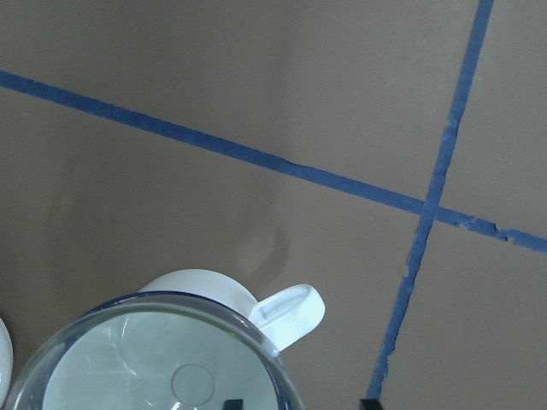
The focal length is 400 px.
[INFO] camera-to-spot at pixel 261,55 distance (centimeters): 26
[INFO] sensor-to-spot at pixel 40,225 distance (centimeters): 25
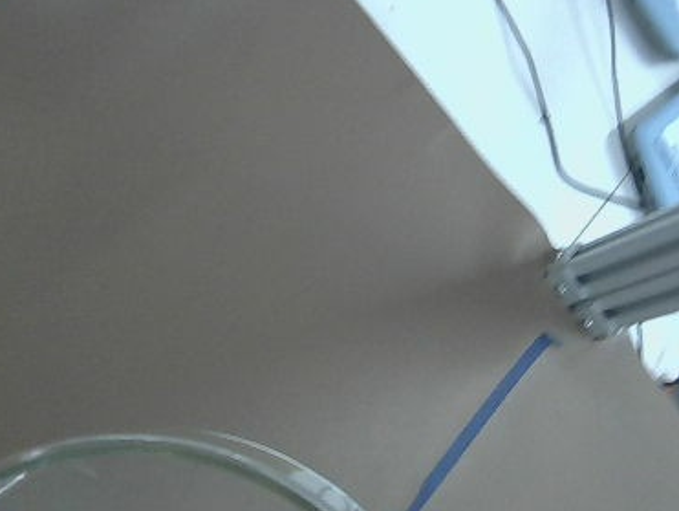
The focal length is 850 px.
[INFO] camera-to-spot at pixel 306,444 distance (centimeters): 48
[INFO] sensor-to-spot at pixel 403,312 distance (centimeters): 53
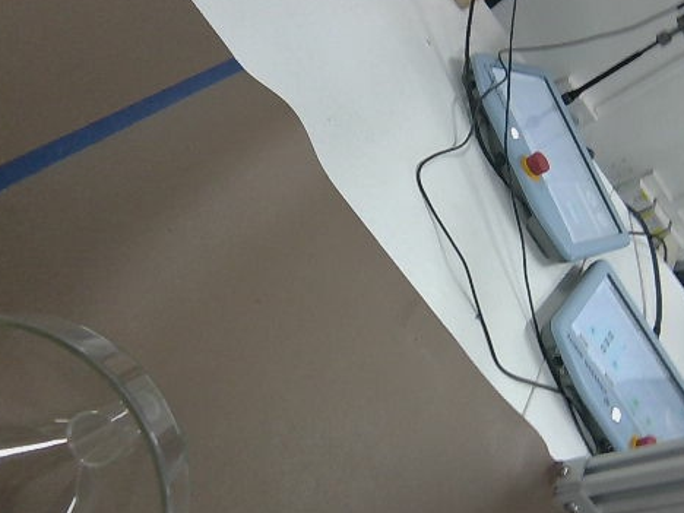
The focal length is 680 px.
[INFO] camera-to-spot at pixel 548,396 distance (centimeters): 70
[INFO] sensor-to-spot at pixel 18,240 distance (centimeters): 30
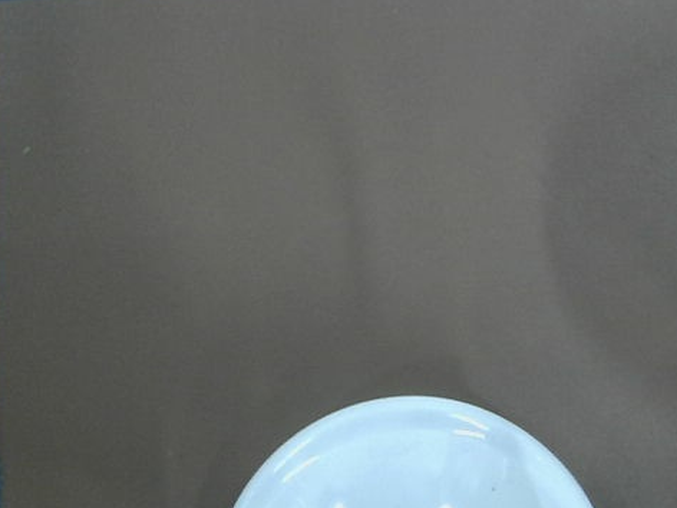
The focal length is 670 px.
[INFO] camera-to-spot at pixel 83,504 distance (centimeters): 20
[INFO] sensor-to-spot at pixel 180,50 distance (centimeters): 20
